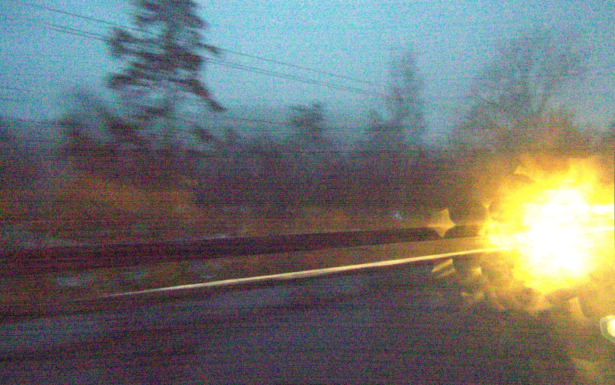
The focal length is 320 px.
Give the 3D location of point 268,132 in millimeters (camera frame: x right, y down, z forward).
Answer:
(-4473, -6474, 34426)

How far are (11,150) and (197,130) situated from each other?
24.6m

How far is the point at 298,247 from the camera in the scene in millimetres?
5753

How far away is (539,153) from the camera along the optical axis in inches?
1646

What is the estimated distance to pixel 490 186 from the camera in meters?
39.3

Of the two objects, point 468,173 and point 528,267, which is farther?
point 468,173

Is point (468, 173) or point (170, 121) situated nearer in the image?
point (170, 121)

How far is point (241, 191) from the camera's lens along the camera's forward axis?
5397 centimetres

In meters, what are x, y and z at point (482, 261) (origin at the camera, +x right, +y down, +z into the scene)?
(4.03, 1.50, 7.35)

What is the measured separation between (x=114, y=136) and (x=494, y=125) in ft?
137

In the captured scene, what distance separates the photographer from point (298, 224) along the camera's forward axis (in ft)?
69.1

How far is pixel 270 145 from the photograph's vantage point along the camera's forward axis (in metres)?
30.1

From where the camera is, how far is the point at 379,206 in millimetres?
45863

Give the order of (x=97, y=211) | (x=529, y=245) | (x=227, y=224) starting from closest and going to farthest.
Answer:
(x=529, y=245) → (x=97, y=211) → (x=227, y=224)

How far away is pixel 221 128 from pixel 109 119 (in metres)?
33.5

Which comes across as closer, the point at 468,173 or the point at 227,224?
the point at 227,224

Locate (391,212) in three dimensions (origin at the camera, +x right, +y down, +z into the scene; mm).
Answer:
(12039, 2455, 46273)

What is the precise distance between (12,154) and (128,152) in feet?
83.3

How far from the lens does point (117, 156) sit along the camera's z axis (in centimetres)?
2826

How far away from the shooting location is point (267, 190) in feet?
113

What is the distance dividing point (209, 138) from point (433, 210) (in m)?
24.0

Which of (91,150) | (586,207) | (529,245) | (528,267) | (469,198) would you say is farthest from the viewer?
(469,198)

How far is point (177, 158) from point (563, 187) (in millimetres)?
64987
